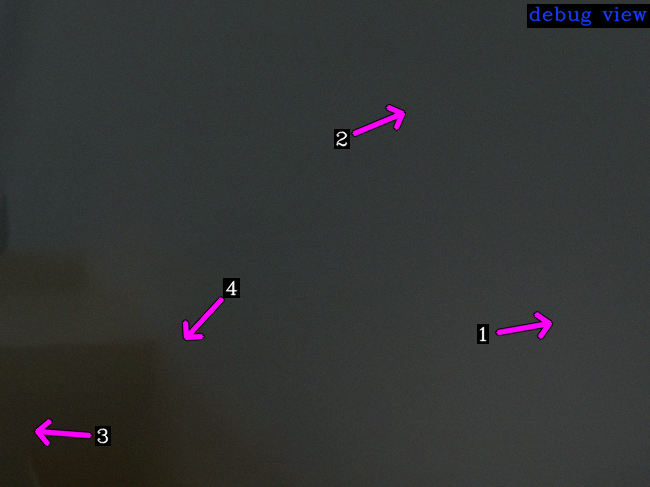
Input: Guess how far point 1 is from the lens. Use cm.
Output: 11 centimetres
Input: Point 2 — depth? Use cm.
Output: 15 centimetres
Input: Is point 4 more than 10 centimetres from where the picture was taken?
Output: Yep
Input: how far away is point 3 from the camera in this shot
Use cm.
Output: 19 centimetres
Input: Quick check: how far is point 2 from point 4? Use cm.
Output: 15 centimetres
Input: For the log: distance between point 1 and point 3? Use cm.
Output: 22 centimetres
